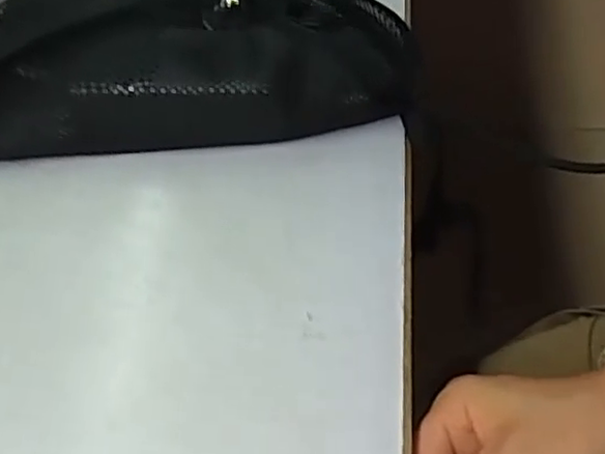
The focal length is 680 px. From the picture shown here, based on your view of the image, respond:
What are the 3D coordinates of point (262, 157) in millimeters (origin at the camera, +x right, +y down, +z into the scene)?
(-25, -44, 419)

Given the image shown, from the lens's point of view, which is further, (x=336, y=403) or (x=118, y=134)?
(x=118, y=134)

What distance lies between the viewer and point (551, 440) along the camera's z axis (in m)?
0.308

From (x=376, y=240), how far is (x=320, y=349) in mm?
72

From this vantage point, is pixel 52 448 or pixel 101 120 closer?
pixel 52 448

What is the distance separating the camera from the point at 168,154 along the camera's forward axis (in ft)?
1.385

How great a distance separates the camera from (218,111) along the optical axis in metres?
0.393

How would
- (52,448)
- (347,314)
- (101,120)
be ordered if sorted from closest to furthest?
(52,448), (347,314), (101,120)

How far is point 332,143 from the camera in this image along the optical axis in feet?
1.383

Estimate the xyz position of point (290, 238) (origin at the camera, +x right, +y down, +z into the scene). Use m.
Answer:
(-0.008, 0.006, 0.394)

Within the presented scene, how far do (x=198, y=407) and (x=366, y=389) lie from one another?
8.4 centimetres

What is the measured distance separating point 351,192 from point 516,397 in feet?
0.479

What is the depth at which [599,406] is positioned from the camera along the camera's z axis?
31.4 cm

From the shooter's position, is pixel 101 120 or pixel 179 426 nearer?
pixel 179 426

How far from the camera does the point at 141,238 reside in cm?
39.4

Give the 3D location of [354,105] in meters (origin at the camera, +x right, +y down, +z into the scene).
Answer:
(0.030, -0.072, 0.401)

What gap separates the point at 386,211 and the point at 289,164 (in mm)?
66

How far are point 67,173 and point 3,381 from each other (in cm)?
13.0

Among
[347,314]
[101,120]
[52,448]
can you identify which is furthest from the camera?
[101,120]

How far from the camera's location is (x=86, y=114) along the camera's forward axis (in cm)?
41.0

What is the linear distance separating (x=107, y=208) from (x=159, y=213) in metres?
0.033

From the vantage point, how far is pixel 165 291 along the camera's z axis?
37.7 cm

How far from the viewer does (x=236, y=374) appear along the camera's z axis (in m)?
0.352
